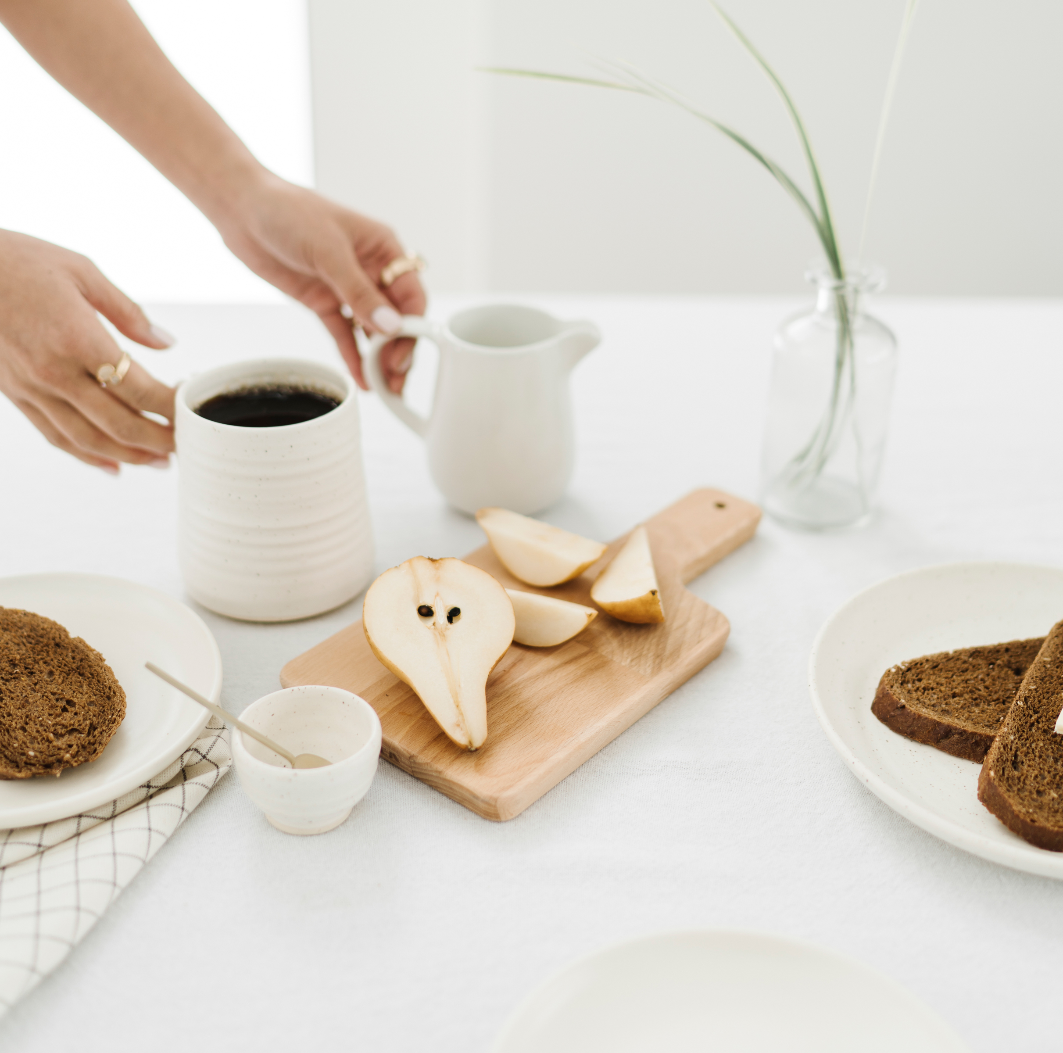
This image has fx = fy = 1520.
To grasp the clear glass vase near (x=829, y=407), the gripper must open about 6.3 cm.
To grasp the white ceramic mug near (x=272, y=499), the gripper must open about 8.3 cm.
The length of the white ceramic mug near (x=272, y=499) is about 11.8 cm.
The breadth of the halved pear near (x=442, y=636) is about 6.0 cm.
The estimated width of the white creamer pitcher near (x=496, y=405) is 8.7 cm.
